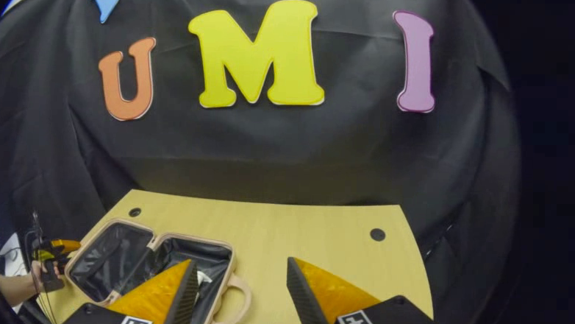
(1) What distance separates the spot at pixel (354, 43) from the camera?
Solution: 57.7 cm
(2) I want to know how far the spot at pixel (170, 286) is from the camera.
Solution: 9.5 cm
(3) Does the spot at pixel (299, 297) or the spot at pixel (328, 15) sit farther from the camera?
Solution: The spot at pixel (328, 15)
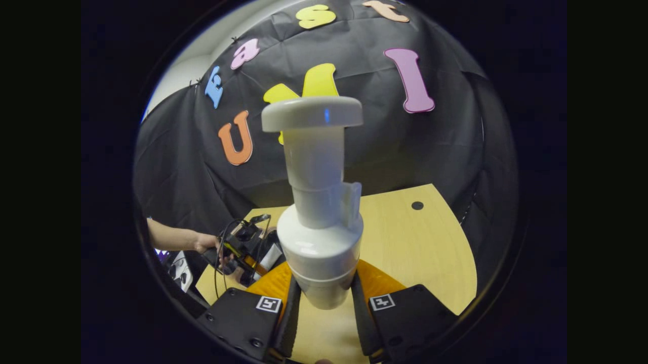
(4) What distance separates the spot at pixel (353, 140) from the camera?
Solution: 67.6 cm
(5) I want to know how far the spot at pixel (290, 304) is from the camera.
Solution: 7.6 cm
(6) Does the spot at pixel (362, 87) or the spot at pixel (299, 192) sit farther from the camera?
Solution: The spot at pixel (362, 87)
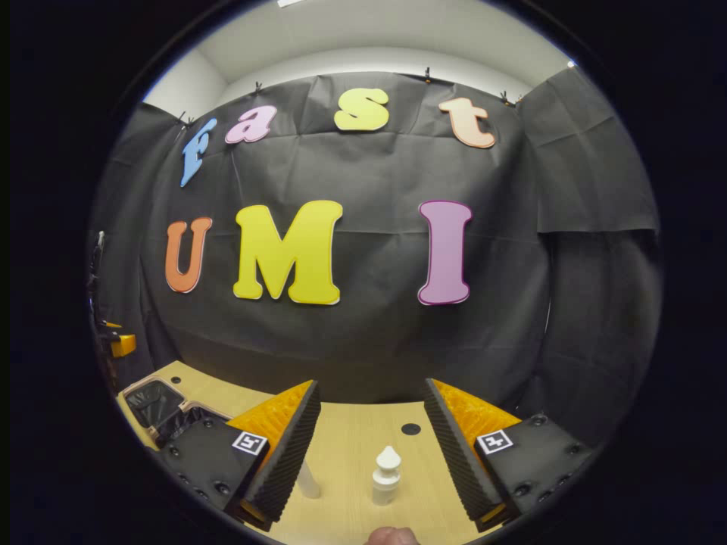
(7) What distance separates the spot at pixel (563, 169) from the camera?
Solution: 59.7 cm
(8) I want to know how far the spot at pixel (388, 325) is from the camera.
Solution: 70.5 cm
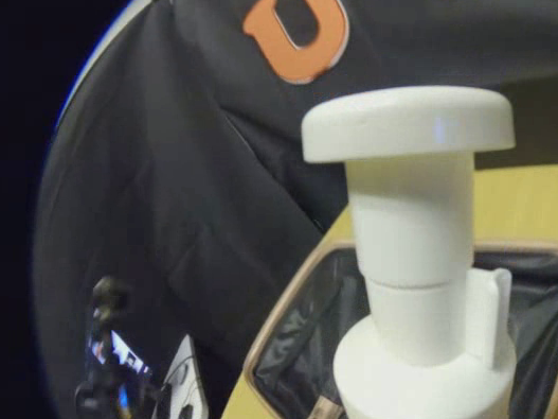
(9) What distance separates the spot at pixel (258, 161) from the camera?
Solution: 74.4 cm
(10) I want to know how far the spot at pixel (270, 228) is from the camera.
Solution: 85.0 cm
